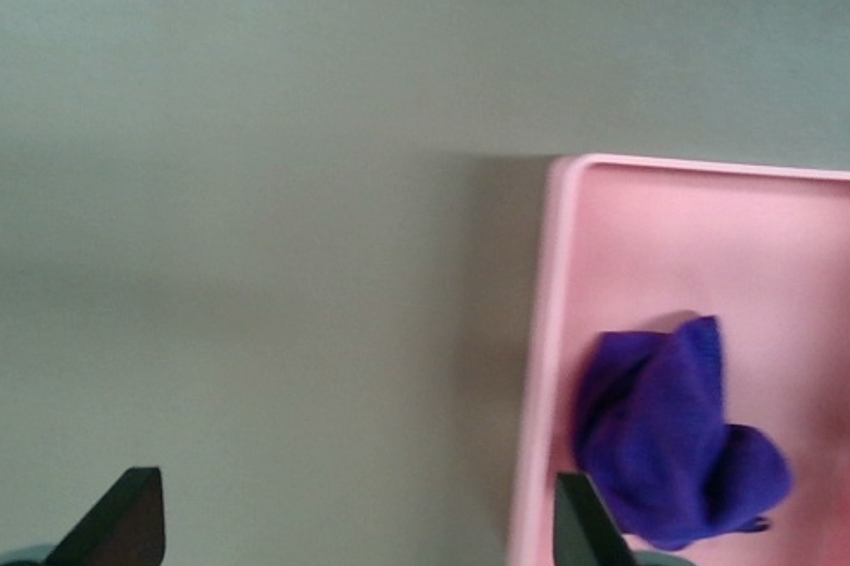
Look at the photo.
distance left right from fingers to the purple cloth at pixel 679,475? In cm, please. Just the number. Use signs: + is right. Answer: +16.0
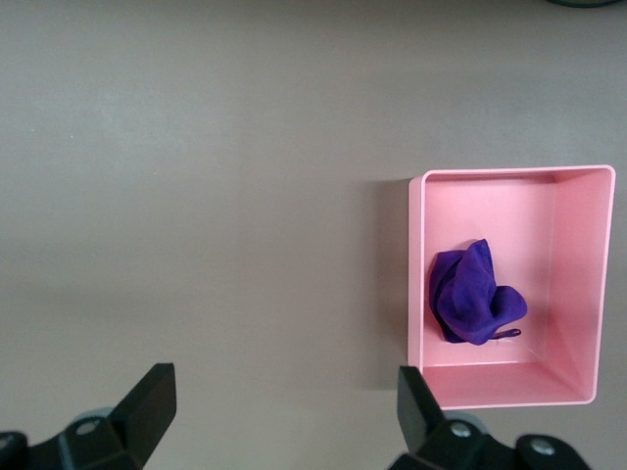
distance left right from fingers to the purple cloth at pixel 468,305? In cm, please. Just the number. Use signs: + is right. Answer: +22.0
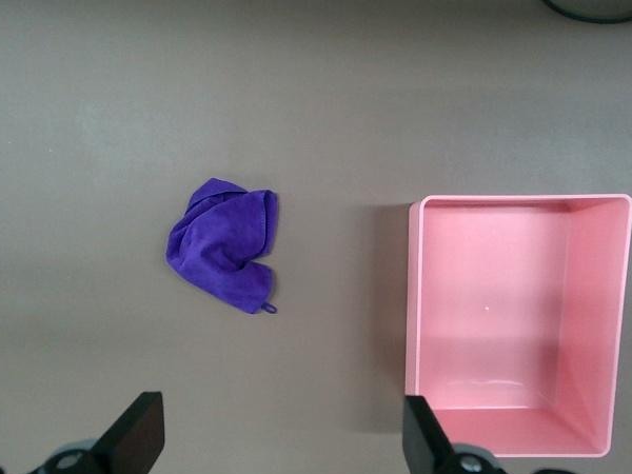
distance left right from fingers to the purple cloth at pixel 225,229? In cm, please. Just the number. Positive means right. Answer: -9.9
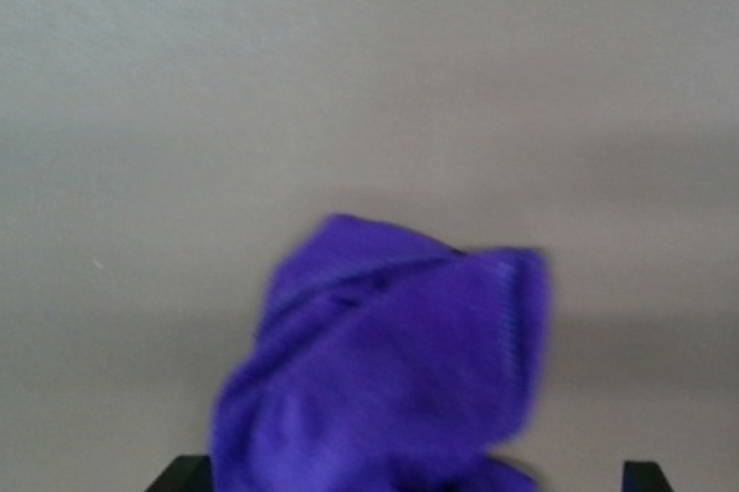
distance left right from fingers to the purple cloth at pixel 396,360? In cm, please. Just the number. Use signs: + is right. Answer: -1.7
